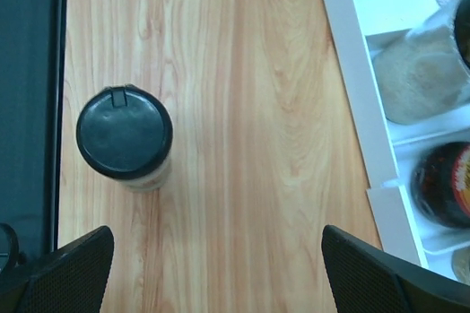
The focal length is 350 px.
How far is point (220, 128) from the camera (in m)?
0.26
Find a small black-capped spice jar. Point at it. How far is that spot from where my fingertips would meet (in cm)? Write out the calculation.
Where the fingertips would meet: at (217, 238), depth ≈ 14.9 cm
Small black-capped spice jar: at (123, 125), depth ≈ 14.8 cm
Ahead = object depth − fingertip depth = 14.8 − 14.9 = -0.1 cm
Right of the fingertips ≈ -4.0 cm
Down from the fingertips ≈ -4.9 cm
Distance = √(ahead² + right² + down²) = √((-0.1)² + (-4.0)² + (-4.9)²) = 6.3 cm
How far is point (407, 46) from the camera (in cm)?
22.9
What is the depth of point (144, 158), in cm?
14.9
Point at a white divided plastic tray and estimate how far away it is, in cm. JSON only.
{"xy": [370, 11], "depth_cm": 27.9}
